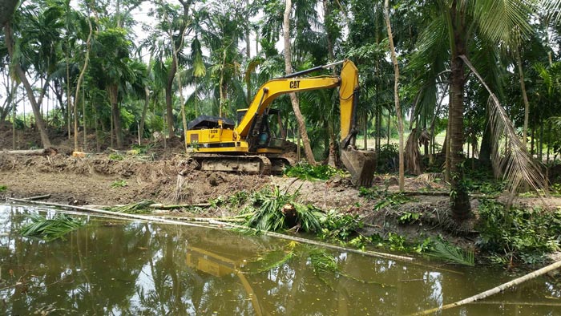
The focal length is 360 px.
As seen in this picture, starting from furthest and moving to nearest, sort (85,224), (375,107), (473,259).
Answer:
(375,107), (85,224), (473,259)

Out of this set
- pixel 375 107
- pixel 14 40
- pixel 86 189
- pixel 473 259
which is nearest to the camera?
pixel 473 259

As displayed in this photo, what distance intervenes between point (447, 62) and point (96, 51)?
1945 centimetres

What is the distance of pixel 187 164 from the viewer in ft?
43.9

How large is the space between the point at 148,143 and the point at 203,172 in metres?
15.7

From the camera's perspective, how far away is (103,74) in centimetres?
2203

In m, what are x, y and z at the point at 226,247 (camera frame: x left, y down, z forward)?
(1.01, 1.66, 6.62)

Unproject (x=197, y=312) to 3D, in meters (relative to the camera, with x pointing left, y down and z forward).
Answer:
(0.91, 1.70, 3.91)

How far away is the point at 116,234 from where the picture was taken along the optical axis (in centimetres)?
727

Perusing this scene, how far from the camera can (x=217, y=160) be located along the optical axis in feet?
43.7

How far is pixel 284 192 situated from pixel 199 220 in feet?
7.82

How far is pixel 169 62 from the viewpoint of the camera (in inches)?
1092

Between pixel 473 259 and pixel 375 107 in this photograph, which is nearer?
pixel 473 259

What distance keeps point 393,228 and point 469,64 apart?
11.2 ft

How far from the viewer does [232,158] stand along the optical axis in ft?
42.6

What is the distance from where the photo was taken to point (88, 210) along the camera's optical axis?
30.1 ft

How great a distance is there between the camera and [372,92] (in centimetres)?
1566

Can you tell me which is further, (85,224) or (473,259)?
(85,224)

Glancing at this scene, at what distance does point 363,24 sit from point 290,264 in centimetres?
1159

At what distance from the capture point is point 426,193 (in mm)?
7824

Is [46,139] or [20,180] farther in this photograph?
[46,139]

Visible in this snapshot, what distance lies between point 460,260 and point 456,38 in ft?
11.9

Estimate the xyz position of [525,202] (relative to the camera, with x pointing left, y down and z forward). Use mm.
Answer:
(-4769, 866, 6926)
